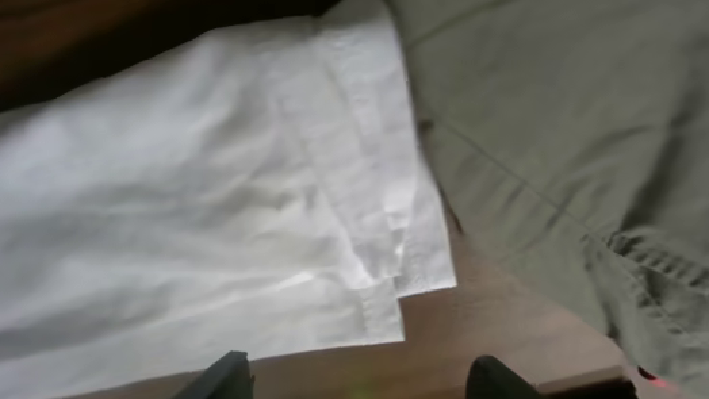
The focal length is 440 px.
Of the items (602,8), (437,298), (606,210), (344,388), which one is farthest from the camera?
(344,388)

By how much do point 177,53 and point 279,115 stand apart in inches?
1.69

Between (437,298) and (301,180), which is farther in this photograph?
(437,298)

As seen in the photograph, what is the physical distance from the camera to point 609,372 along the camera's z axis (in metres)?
0.293

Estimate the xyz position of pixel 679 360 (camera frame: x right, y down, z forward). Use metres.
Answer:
(0.191, 0.094, 0.250)

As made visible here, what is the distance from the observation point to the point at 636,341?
24.9 cm

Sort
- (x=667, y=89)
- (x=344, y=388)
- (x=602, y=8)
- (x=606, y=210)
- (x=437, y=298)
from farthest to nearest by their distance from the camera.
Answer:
1. (x=344, y=388)
2. (x=437, y=298)
3. (x=606, y=210)
4. (x=667, y=89)
5. (x=602, y=8)

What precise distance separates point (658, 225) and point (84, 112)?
0.832 ft

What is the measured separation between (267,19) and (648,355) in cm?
27.5

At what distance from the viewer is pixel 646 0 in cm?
14.7

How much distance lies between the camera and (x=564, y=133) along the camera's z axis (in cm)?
17.8

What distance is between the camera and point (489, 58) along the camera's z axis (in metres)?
0.151

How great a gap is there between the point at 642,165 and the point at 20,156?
263mm

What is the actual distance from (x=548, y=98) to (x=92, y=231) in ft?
0.672

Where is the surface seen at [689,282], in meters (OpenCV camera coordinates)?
(0.166, 0.041, 0.213)

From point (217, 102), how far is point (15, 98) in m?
0.076

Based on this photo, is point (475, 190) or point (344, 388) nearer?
point (475, 190)

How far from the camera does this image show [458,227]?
215mm

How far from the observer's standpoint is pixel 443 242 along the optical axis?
215 millimetres

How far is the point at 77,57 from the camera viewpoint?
160 millimetres

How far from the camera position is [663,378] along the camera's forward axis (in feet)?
0.851

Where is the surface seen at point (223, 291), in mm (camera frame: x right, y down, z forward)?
(-68, 48, 228)

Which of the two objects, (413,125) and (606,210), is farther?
(606,210)
